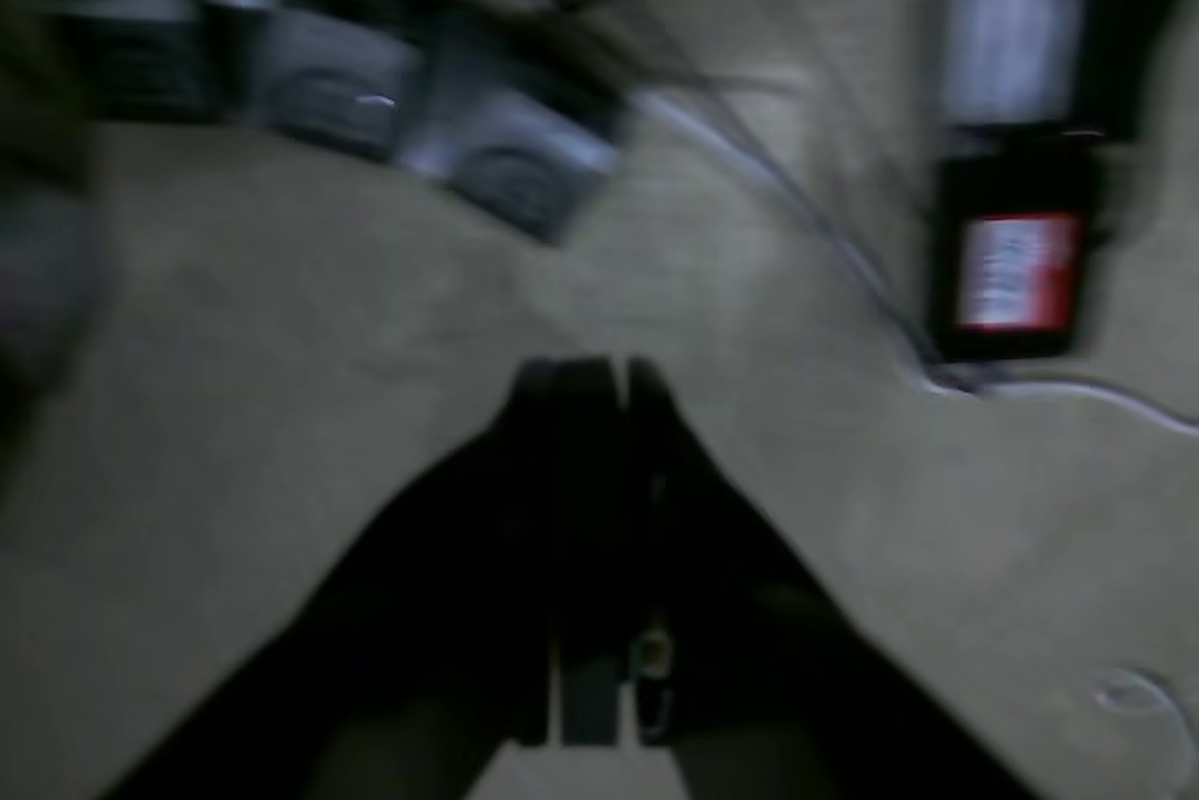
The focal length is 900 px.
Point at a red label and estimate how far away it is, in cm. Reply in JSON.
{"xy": [1019, 247], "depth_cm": 53.8}
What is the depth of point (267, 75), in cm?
58.2
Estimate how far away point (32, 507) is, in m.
0.864
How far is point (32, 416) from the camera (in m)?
0.802
